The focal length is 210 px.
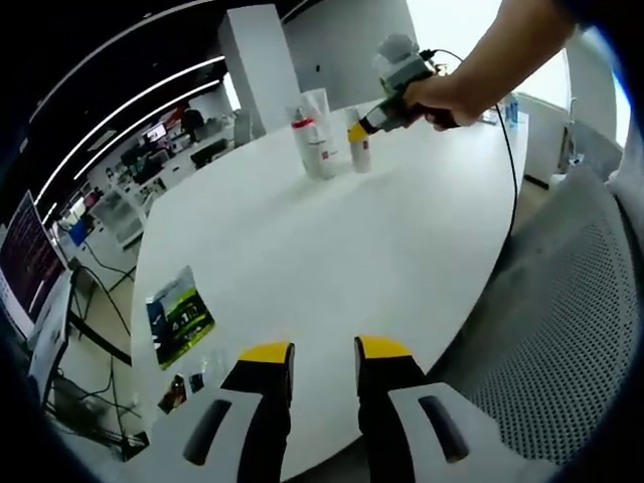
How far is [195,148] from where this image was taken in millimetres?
2154

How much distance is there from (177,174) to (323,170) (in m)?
2.130

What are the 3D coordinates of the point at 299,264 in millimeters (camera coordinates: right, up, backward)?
(-34, -29, -271)

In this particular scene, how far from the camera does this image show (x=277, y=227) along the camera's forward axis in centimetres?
34.3

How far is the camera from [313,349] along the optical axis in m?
0.183

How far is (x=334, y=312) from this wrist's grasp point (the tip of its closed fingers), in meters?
0.088

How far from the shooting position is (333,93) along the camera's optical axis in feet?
8.986

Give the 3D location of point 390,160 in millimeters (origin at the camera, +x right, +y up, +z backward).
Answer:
(147, 182, -442)

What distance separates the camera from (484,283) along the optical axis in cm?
18.3

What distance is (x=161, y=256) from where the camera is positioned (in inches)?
15.01

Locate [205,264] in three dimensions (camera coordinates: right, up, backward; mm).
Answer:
(-201, -38, -317)

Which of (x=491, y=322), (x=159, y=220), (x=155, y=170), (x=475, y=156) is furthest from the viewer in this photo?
(x=155, y=170)

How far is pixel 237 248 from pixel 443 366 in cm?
32.4

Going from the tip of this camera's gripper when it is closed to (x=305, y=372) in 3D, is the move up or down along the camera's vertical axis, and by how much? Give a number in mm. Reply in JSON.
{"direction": "down", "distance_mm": 69}

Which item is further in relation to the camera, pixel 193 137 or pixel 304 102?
pixel 193 137

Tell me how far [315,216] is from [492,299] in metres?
0.277

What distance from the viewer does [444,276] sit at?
0.206m

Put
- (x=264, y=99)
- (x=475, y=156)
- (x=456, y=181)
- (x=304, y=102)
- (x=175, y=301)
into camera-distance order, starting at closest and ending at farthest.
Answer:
1. (x=175, y=301)
2. (x=456, y=181)
3. (x=304, y=102)
4. (x=475, y=156)
5. (x=264, y=99)

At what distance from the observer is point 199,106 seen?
3965 millimetres

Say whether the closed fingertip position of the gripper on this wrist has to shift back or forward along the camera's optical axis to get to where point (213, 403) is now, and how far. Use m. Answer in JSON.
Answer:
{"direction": "back", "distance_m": 0.075}

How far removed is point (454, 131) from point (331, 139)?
1.577 feet

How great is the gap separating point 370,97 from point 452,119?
9.508 ft

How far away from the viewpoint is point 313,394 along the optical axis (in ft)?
0.492

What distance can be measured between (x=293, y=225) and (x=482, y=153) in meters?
0.504

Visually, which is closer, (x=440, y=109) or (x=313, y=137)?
(x=440, y=109)

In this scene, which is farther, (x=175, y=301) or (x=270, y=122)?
(x=270, y=122)

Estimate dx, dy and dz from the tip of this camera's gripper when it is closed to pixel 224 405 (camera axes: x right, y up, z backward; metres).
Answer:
(-0.032, -0.005, 0.074)
